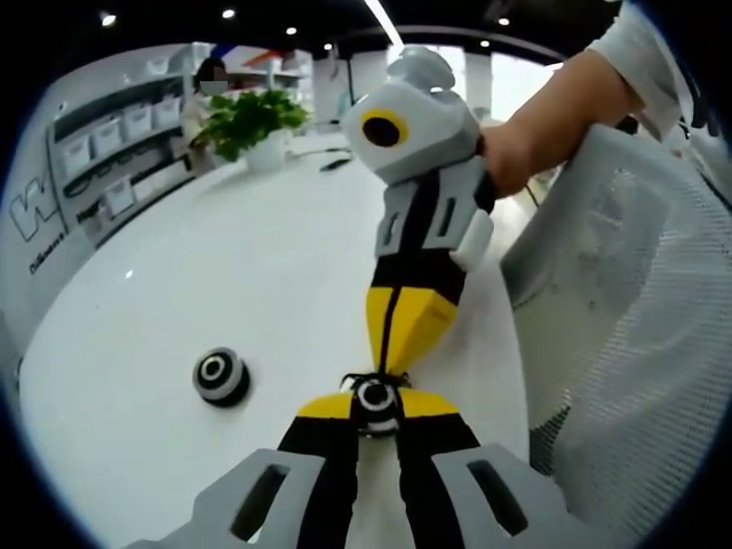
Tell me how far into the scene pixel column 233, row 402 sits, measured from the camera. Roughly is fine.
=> roughly 13 centimetres
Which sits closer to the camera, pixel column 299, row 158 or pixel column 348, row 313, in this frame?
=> pixel column 348, row 313
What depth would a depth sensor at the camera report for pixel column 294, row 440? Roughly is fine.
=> roughly 6 centimetres
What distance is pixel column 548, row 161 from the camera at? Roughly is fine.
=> roughly 16 centimetres
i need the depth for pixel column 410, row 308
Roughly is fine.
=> roughly 12 centimetres
